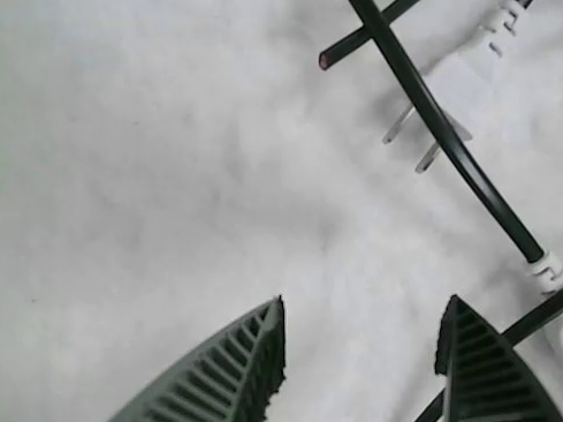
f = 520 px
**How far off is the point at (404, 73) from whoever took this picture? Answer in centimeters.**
11.2 centimeters

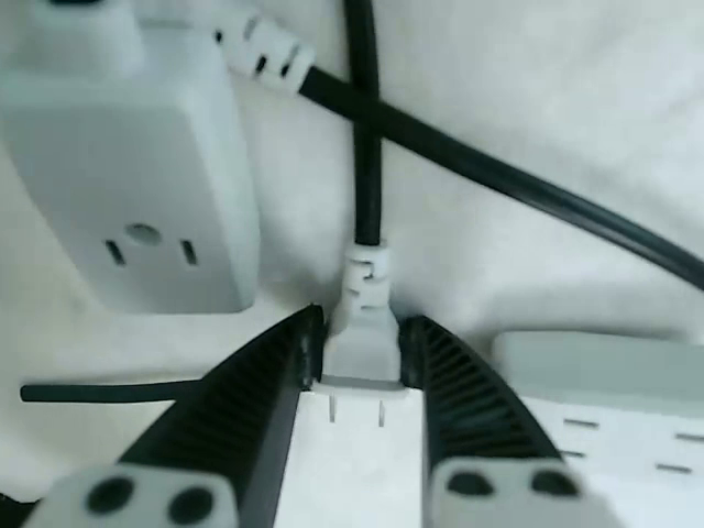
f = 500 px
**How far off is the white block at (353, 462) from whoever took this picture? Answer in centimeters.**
16.5 centimeters

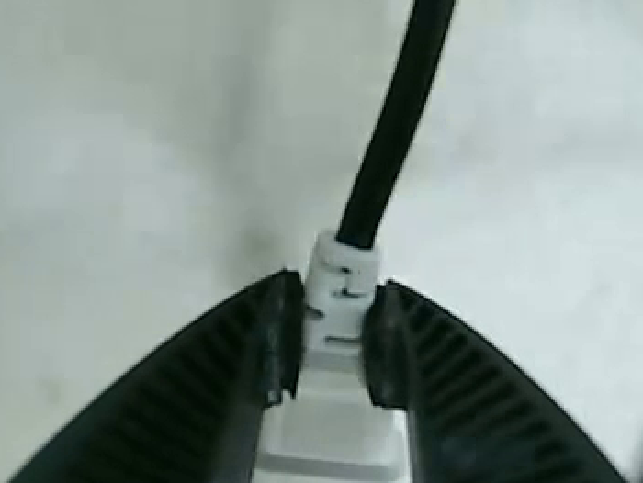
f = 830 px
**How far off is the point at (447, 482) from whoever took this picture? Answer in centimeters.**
9.5 centimeters

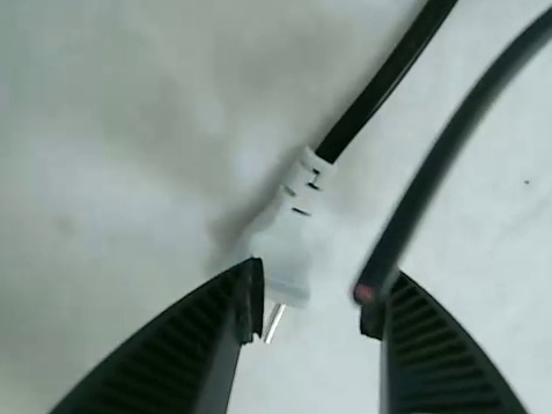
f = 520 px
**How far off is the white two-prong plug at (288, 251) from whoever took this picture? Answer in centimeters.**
13.7 centimeters

